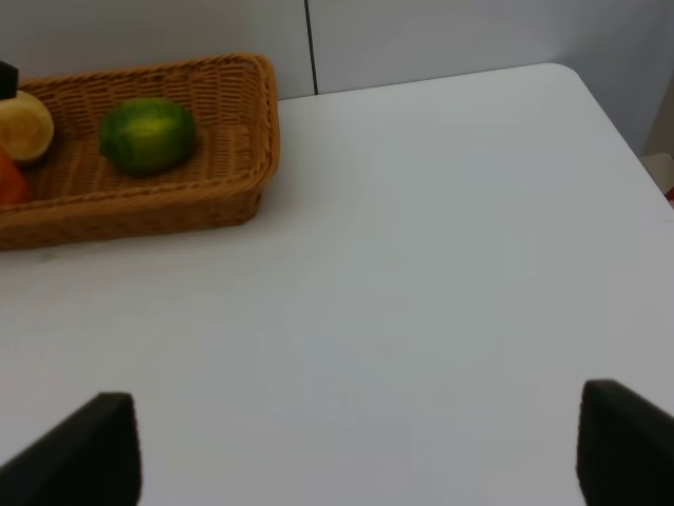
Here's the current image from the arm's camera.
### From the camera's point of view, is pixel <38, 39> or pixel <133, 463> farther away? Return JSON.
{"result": "pixel <38, 39>"}

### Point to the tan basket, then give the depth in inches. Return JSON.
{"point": [211, 190], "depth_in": 19.0}

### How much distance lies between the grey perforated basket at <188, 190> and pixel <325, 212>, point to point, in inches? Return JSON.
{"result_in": null}

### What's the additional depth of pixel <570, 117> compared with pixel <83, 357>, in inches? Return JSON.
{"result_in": 6.2}

